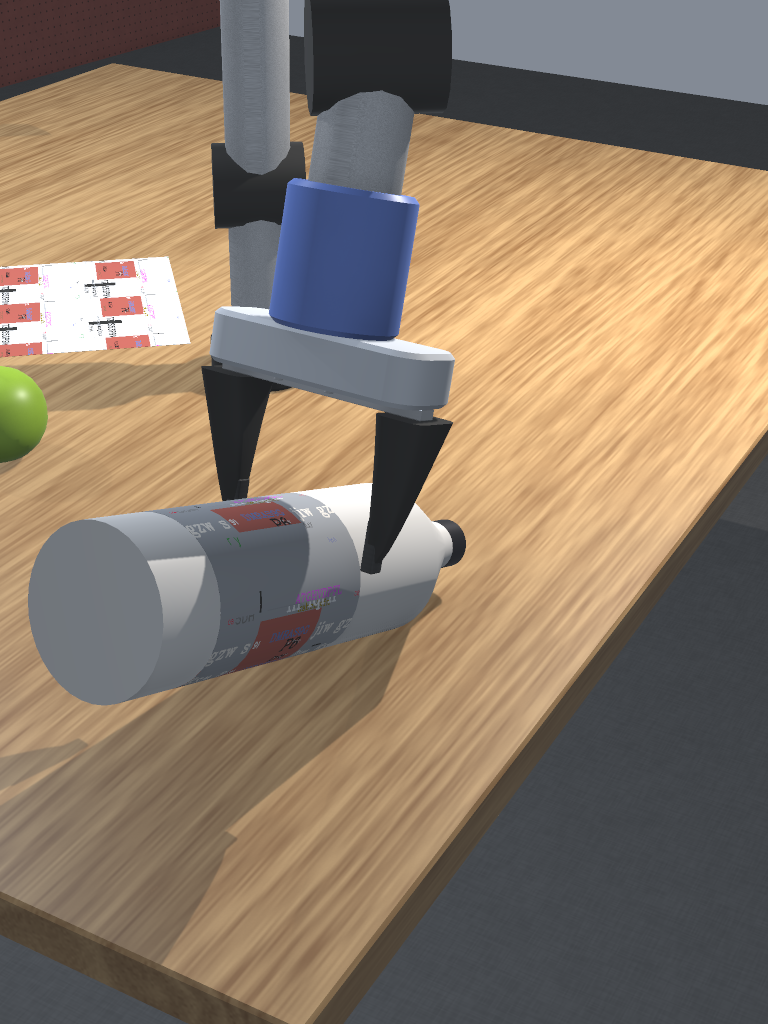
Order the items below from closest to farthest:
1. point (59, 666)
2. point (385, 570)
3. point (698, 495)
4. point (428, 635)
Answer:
point (59, 666) → point (385, 570) → point (428, 635) → point (698, 495)

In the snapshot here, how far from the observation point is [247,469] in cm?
87.2

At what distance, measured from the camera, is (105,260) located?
4.862 feet

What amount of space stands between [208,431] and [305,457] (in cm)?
8.5

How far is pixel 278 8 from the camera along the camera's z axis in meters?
1.09

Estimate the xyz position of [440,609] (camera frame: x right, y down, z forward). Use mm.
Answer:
(35, 61, 967)

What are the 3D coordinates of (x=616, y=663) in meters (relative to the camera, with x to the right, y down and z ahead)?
(0.353, 0.230, 2.359)

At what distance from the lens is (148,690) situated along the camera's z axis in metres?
0.73

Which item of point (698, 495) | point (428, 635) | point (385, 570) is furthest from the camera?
point (698, 495)

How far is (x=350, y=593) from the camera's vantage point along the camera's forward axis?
0.82 metres

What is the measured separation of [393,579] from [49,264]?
2.438 ft

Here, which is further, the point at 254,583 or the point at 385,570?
the point at 385,570

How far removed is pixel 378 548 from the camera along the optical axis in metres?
0.82

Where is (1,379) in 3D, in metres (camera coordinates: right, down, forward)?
(-0.269, -0.093, 1.096)

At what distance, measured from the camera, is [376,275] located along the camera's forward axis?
0.79 metres

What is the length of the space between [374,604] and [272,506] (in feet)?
0.28

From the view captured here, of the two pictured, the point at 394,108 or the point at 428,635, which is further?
the point at 428,635

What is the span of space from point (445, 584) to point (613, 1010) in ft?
3.15

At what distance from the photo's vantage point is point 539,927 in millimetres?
1880

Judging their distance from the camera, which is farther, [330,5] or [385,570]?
[385,570]

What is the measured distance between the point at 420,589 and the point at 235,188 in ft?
1.36

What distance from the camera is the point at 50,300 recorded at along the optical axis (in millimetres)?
1394

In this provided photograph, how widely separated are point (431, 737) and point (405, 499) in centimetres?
14.1
